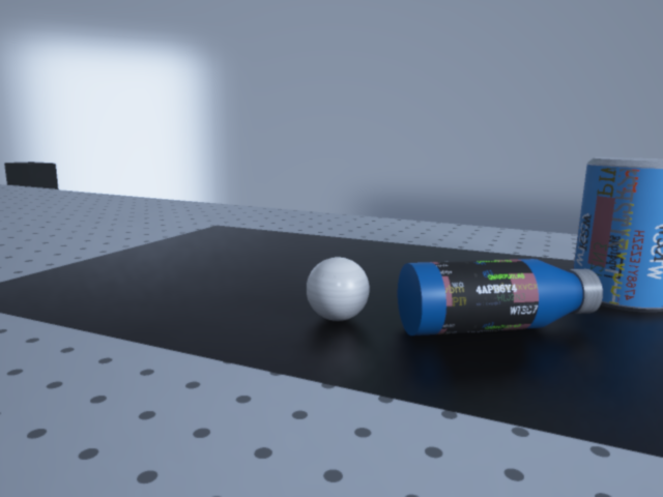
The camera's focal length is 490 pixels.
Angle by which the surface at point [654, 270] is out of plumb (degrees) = 0
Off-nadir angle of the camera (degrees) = 77
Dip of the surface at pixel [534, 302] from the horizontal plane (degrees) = 85
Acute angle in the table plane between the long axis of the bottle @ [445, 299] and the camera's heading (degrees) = 79
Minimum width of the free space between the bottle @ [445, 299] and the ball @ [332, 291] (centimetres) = 1.9
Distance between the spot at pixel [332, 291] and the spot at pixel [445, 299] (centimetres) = 7.1
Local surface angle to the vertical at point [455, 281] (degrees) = 44
